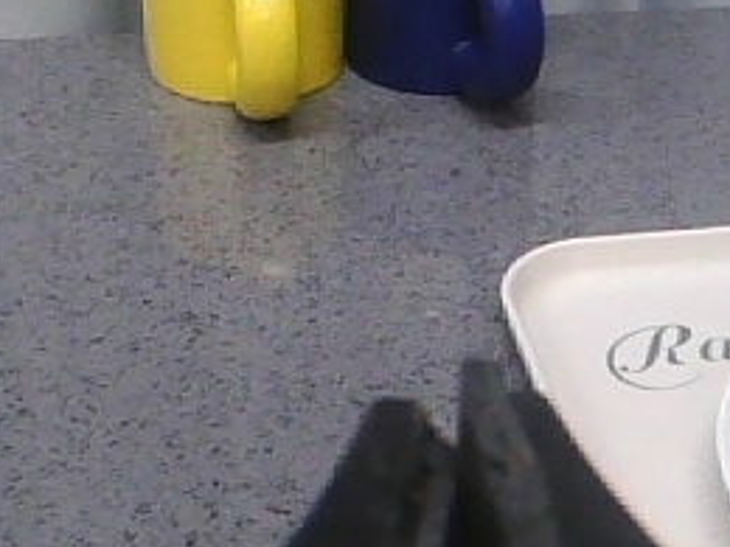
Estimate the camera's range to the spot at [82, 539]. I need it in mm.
360 mm.
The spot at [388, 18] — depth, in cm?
57.9 cm.
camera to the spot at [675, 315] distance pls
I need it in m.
0.440 m.
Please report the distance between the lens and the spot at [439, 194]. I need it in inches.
20.3 in.
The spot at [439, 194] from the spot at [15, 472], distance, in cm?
19.7 cm.
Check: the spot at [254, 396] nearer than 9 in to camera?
No.
